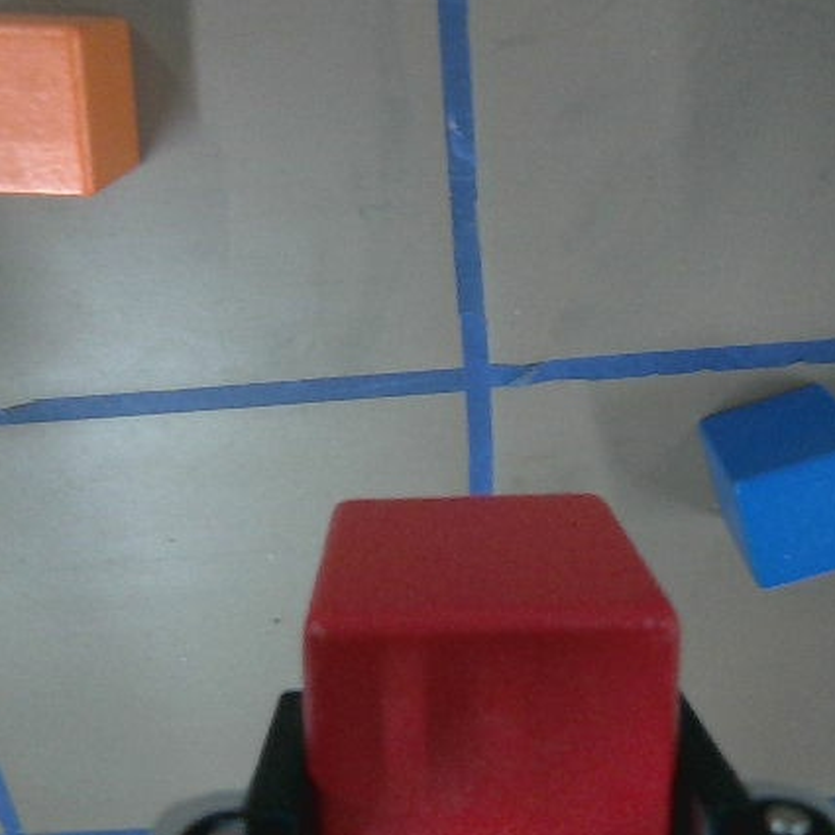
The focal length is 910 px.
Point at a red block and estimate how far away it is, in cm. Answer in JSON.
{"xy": [492, 635], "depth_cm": 12.0}
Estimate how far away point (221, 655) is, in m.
0.41
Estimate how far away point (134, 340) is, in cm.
34.9
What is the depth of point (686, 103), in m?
0.31
